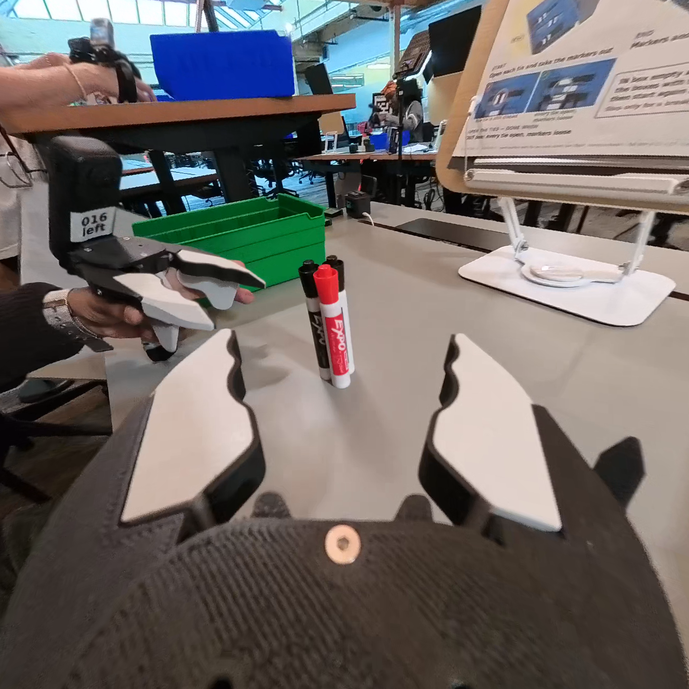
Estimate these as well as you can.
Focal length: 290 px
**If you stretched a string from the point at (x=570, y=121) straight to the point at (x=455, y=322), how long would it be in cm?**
22.1

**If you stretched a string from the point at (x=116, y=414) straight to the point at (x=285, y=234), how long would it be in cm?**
31.7

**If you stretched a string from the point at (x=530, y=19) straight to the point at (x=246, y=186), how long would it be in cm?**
66.0

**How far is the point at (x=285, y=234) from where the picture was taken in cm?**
44.5

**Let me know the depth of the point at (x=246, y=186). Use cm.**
77.5

